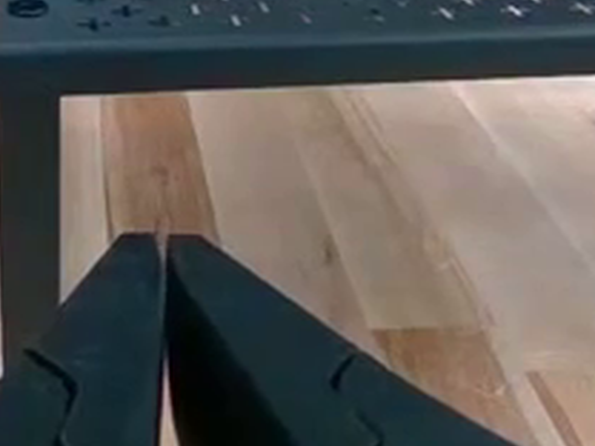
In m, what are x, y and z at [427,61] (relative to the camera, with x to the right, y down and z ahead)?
(0.026, -0.034, 0.205)

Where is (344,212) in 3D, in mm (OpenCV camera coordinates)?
(17, -5, 390)

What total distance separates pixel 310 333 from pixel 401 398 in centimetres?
1.2

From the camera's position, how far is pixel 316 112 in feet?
1.489

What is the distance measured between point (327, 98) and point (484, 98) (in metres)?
0.077

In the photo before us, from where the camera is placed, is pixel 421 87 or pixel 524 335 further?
pixel 421 87

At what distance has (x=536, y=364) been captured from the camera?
0.333 metres

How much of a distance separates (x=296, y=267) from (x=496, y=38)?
0.538ft

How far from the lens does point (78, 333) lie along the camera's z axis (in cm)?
7.7

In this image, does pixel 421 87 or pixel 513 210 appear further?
pixel 421 87

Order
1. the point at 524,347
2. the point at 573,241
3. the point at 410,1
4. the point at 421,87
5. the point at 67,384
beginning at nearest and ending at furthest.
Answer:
the point at 67,384 → the point at 410,1 → the point at 524,347 → the point at 573,241 → the point at 421,87

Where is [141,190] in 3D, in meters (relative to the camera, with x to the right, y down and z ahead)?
(-0.065, -0.013, 0.386)

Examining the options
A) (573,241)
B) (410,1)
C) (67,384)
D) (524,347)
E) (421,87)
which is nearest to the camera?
(67,384)

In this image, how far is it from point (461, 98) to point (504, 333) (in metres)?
0.171

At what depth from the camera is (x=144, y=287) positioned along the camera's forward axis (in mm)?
88

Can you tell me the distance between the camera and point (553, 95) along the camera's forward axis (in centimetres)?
49.2

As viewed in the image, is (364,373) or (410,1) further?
(410,1)

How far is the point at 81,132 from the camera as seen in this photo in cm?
41.6

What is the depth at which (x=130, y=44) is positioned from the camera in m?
0.189

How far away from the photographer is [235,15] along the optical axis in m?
0.206

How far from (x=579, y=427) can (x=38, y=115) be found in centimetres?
19.8

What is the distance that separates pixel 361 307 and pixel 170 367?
254 millimetres

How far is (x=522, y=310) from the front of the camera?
1.160 feet
